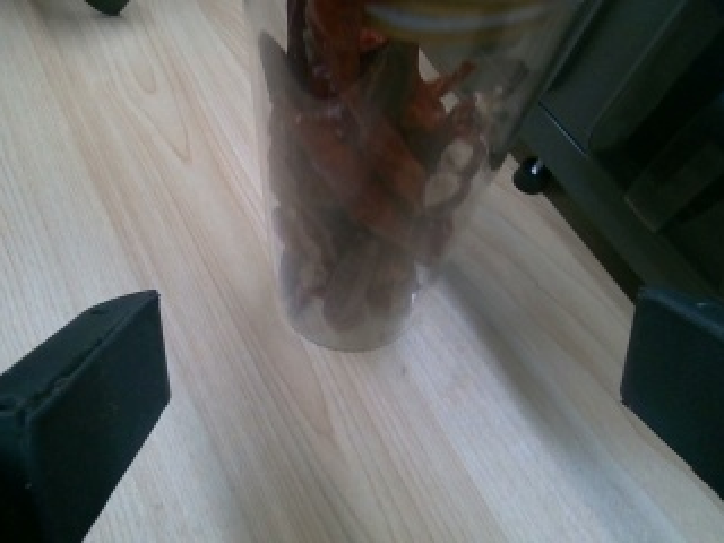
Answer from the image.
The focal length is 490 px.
### From this vantage point, how far off is the spot at (335, 304) (centimetres)?
16.7 cm

### Roughly how far is the spot at (562, 75) from the spot at (335, 304) in the actual scene (centimetres)?
13.3 cm

### The spot at (562, 75) vs the spot at (274, 102): is the first one nearer the camera? Write 1 for yes and 0 for no.
0

### what is distance of the spot at (317, 335) to the camera
In centimetres, please.
18.9 cm

### Estimate the distance that separates the spot at (397, 471) and the spot at (274, 102). In centimetres, please.
13.3 cm

### Is it the case that the spot at (575, 218) lies farther from the camera than the spot at (292, 157)? Write 1 for yes and 0 for no.
1

### Depth estimate for the spot at (397, 471), please. In centimetres, please.
17.7 cm

